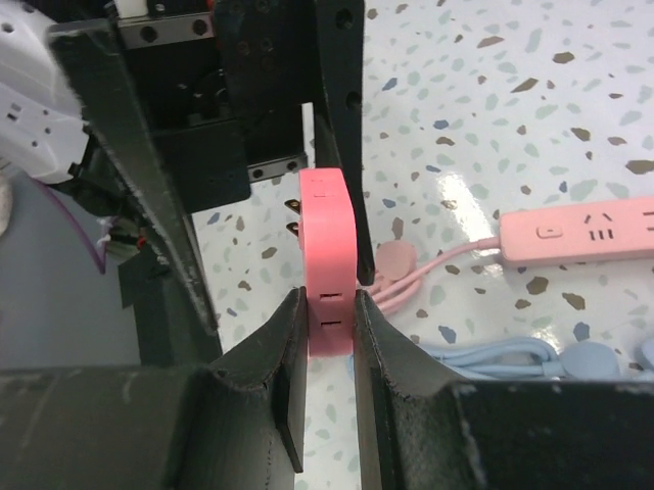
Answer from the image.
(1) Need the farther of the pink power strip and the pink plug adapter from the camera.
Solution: pink power strip
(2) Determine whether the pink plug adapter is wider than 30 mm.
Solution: no
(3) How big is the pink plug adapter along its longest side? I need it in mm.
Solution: 68
